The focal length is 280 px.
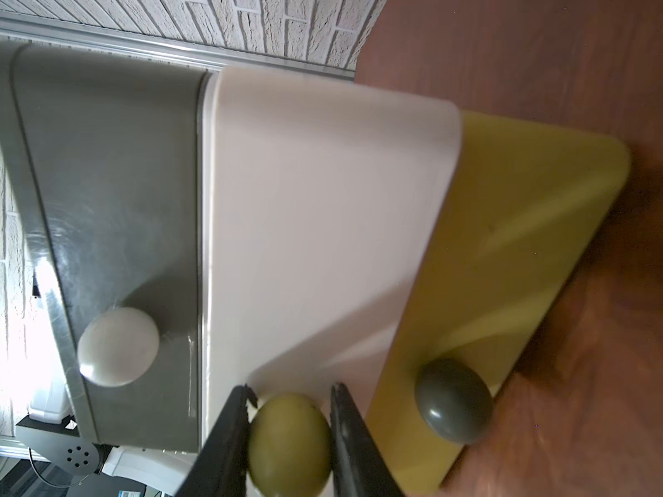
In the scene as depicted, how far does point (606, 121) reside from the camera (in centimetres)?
11.4

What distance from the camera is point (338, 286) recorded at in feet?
0.255

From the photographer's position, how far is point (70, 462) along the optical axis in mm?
368

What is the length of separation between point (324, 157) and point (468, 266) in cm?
7.0

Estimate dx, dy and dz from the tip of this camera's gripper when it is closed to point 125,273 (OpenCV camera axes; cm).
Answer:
(-6.5, -4.0, 0.1)

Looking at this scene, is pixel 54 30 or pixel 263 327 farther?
pixel 54 30

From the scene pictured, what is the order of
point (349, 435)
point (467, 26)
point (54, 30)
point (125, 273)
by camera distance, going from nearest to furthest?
point (349, 435), point (125, 273), point (467, 26), point (54, 30)

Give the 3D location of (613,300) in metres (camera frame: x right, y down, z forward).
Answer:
(0.090, 0.016, 0.105)

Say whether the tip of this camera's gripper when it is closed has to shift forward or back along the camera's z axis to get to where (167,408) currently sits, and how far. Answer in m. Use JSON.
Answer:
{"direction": "forward", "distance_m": 0.039}

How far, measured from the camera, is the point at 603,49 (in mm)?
117

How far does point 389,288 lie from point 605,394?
83mm

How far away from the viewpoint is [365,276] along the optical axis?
7.7 cm

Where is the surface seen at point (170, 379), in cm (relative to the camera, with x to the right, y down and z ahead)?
(-7.8, 5.9, 12.4)

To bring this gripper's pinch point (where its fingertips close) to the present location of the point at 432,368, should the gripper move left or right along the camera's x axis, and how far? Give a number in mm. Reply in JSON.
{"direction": "right", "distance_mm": 54}

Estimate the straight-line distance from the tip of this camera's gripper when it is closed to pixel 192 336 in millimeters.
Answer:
51

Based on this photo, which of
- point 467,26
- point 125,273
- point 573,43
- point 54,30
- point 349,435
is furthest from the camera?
point 54,30

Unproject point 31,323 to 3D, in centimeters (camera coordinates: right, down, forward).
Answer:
(-77.8, 18.4, 62.0)

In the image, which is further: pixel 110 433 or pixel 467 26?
pixel 467 26

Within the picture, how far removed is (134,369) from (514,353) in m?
0.153

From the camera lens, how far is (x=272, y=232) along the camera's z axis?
7.1 centimetres

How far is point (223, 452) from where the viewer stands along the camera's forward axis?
0.059 m

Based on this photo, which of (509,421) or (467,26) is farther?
(467,26)

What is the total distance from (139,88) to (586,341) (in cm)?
16.7

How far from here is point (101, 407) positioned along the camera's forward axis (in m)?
0.131

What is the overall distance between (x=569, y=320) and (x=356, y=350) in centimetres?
8.6

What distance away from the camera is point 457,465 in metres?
0.165
